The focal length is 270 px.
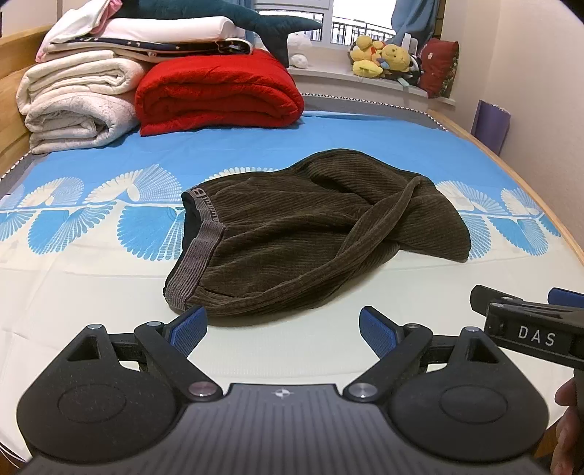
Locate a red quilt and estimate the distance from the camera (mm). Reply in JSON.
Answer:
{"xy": [218, 95], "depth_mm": 735}

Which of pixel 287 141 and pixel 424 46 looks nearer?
pixel 287 141

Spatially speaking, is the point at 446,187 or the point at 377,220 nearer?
the point at 377,220

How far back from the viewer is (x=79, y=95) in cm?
62.7

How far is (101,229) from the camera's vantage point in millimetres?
467

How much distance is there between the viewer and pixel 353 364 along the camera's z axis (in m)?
0.316

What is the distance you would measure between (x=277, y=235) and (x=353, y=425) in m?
0.405

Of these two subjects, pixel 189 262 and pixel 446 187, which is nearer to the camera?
pixel 189 262

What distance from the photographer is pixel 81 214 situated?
49.6 centimetres

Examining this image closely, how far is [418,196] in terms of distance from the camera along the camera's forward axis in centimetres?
46.3

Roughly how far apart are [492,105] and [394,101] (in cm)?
55.0

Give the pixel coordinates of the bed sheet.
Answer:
(365, 145)

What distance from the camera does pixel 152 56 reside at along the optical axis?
0.687 m

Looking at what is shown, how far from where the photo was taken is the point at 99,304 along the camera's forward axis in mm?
346

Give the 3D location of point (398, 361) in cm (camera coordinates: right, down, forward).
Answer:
(3.4, 3.5, 7.2)

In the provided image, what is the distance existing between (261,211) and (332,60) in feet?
4.341

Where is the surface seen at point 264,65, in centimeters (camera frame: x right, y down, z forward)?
(-7.5, -60.0, 76.0)

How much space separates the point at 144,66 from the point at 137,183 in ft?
1.716

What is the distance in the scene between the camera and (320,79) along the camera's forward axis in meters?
1.164
